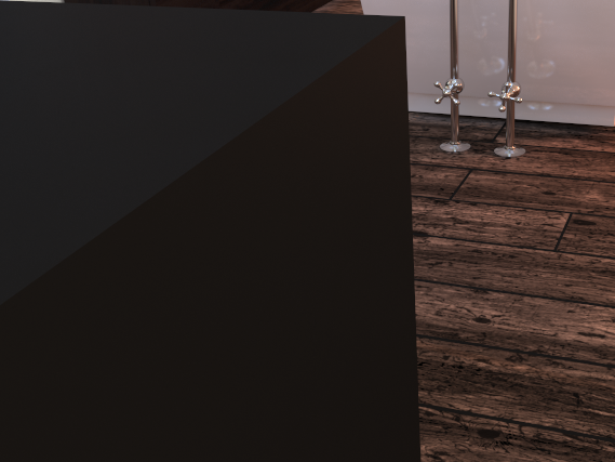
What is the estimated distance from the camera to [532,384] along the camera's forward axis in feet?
5.42

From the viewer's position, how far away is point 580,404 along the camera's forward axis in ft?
5.22

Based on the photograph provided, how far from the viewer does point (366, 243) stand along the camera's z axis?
832 mm

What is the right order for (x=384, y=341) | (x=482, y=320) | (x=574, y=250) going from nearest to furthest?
(x=384, y=341) < (x=482, y=320) < (x=574, y=250)

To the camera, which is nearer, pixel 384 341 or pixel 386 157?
pixel 386 157

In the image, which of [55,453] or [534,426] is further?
[534,426]

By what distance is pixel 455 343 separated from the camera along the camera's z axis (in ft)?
5.86

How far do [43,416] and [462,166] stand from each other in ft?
7.21

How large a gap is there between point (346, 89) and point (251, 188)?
16 centimetres

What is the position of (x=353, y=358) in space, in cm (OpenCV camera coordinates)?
(4, 11, 84)

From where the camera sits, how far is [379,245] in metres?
0.86

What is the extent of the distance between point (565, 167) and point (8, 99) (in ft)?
6.66

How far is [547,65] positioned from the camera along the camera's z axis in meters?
2.62

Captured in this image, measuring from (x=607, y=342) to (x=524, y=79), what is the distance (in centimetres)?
113

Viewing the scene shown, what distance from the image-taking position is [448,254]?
211cm

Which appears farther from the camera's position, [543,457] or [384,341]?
[543,457]

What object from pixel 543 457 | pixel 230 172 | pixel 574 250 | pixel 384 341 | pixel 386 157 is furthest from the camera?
pixel 574 250

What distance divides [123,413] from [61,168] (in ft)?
0.48

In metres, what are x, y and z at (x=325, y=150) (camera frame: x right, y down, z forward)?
(0.01, -0.06, 0.72)

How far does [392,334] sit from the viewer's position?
94cm

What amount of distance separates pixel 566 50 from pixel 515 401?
1.28 meters

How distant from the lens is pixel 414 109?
2.93 meters

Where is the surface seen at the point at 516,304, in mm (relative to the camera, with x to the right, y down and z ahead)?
(417, 147, 1895)
